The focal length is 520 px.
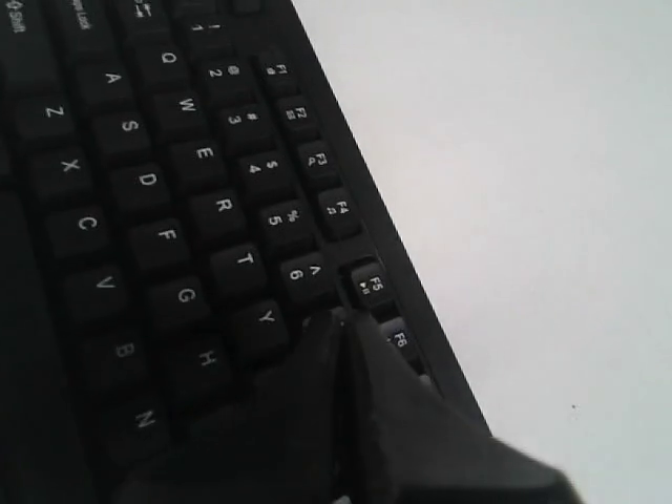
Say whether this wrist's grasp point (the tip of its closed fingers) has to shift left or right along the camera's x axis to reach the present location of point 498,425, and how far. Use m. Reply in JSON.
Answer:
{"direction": "right", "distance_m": 0.058}

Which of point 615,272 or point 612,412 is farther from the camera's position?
point 615,272

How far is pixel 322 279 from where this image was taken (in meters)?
0.160

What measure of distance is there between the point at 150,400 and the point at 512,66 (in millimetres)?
230

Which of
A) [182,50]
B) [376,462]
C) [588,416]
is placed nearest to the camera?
[376,462]

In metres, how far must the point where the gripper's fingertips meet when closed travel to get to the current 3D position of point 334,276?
0.048

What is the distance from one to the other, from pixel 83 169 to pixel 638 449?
0.745 feet

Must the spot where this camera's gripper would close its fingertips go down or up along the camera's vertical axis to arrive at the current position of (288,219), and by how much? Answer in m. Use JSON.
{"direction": "up", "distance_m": 0.037}

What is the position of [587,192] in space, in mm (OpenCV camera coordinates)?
(122, -19, 252)

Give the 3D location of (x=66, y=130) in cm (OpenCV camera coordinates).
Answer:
(-7.9, -3.0, 15.3)

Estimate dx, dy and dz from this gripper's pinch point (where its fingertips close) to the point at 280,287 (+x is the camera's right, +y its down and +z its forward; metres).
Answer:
(-0.018, -0.017, 0.036)

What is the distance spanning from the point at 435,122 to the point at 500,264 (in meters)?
0.069

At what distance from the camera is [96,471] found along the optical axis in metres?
0.126

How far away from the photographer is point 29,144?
0.149 m

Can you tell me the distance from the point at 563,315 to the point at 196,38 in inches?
7.13

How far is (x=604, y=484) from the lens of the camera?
0.646 ft

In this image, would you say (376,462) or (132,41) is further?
(132,41)

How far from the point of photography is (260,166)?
6.61 inches

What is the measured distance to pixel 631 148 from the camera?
27.5 cm

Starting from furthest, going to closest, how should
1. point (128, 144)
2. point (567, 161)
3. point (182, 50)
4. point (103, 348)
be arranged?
point (567, 161) > point (182, 50) > point (128, 144) > point (103, 348)

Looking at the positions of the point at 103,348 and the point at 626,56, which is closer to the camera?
the point at 103,348

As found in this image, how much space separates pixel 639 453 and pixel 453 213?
120mm

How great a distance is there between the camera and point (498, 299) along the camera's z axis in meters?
0.212

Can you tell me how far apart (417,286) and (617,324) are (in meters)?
0.114

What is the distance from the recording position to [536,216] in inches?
9.25

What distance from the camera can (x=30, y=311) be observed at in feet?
0.438

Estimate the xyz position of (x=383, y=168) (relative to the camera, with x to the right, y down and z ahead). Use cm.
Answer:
(2.0, -2.6, 21.6)
